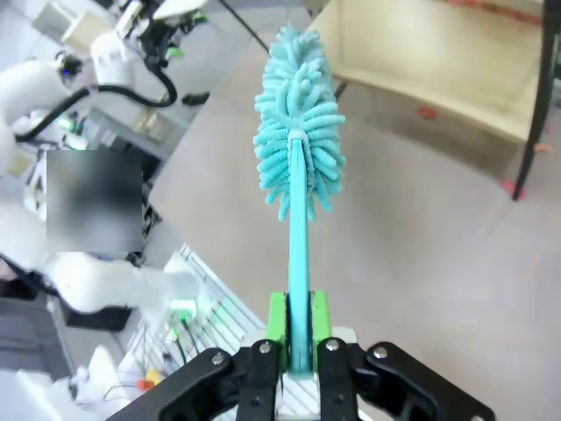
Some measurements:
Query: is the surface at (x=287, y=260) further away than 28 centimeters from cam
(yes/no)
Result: Yes
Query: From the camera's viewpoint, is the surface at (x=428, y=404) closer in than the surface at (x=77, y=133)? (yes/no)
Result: Yes
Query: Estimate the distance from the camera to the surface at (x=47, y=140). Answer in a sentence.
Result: The distance between the lens and the surface at (x=47, y=140) is 152.3 centimeters.
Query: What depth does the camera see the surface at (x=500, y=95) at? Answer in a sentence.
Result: The photo places the surface at (x=500, y=95) at a depth of 28.2 centimeters.
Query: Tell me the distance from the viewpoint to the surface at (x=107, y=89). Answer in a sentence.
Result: Looking through the camera, the surface at (x=107, y=89) is about 61.1 centimeters away.
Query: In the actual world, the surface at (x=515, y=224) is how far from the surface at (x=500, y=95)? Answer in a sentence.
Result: The surface at (x=515, y=224) and the surface at (x=500, y=95) sit about 19.6 centimeters from each other.
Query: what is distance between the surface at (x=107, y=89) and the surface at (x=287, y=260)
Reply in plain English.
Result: Straight-line distance, the surface at (x=107, y=89) to the surface at (x=287, y=260): 55.3 centimeters.
